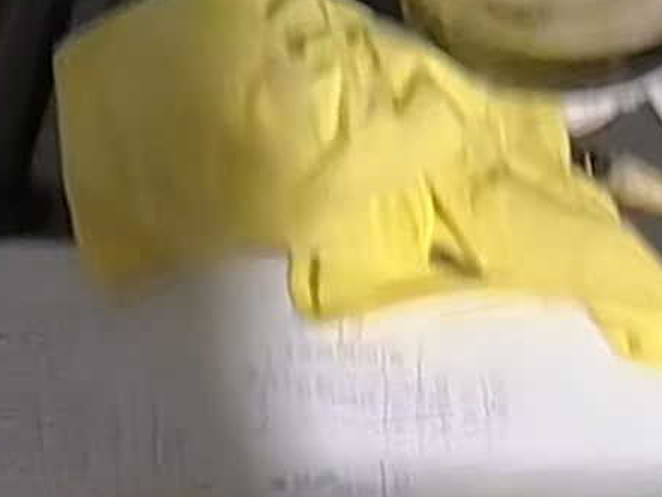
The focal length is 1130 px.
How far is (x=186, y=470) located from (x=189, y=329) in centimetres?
5.0

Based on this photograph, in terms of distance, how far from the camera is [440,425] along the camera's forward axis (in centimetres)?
39.0

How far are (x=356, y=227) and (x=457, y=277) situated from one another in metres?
0.041

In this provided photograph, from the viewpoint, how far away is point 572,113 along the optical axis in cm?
42.7

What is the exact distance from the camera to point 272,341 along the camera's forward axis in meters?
0.407

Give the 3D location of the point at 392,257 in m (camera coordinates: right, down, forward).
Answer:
(0.022, 0.003, 0.395)

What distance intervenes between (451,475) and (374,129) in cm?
12.1

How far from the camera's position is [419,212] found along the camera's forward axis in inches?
15.76

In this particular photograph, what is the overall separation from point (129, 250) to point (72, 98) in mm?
64

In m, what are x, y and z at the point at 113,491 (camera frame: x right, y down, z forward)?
(-0.074, 0.083, 0.395)

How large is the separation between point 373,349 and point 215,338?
5.7 centimetres

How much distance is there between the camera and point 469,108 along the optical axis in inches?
14.79

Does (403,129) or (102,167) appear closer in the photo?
(403,129)

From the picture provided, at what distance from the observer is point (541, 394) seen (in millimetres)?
390

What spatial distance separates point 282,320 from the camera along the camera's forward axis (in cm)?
41.0

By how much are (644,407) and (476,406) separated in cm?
5.8

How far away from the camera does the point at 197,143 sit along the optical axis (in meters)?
0.389

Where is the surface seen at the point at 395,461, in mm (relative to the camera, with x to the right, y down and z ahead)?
(23, 72, 387)

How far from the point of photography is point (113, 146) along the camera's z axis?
1.337ft

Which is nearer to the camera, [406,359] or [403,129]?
[403,129]
